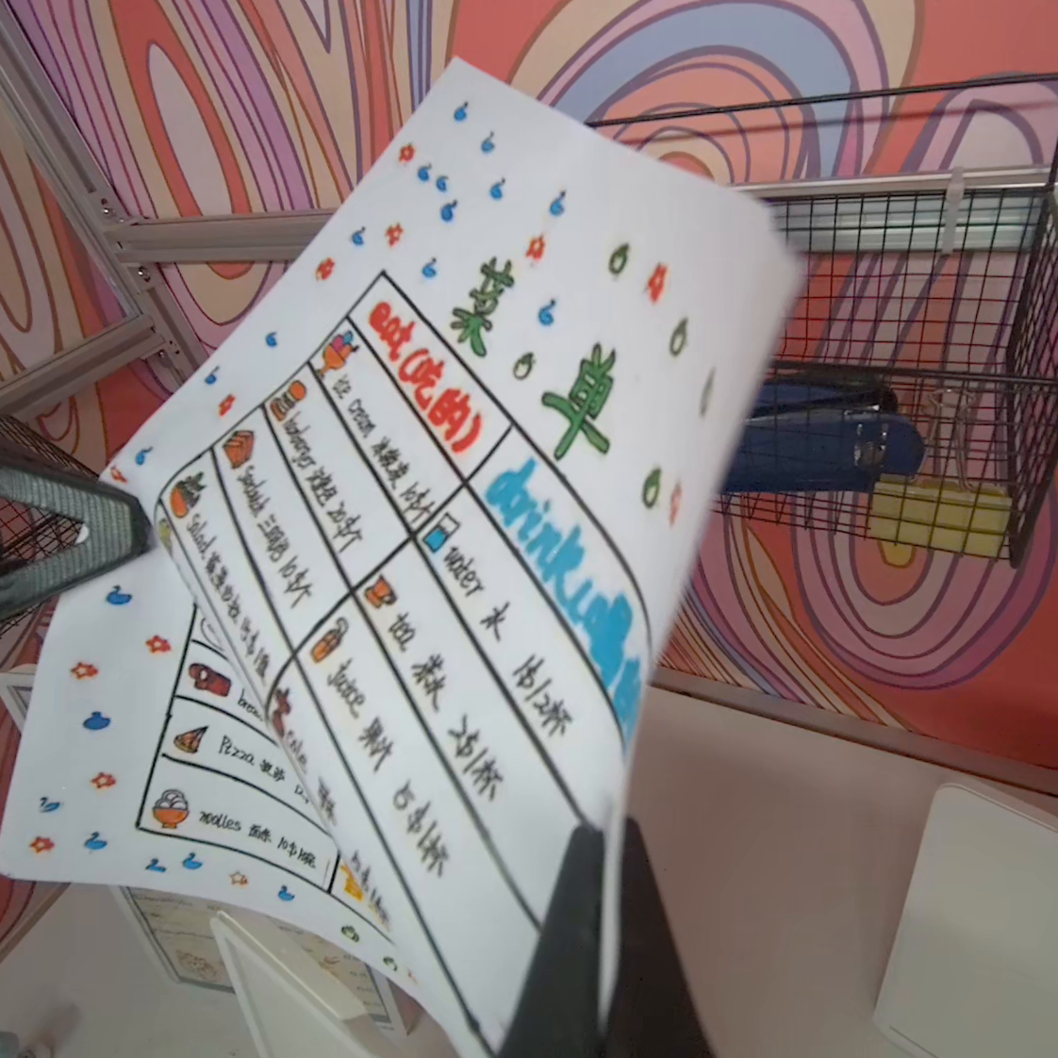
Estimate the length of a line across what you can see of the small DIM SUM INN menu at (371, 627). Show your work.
Real span ~ 26.5 cm
Edges: (259, 909), (573, 121)
Span in pixels = sqrt((573 - 259)**2 + (909 - 121)**2) = 848 px
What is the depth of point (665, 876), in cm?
54.2
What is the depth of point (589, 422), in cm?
13.6
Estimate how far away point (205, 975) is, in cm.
51.5
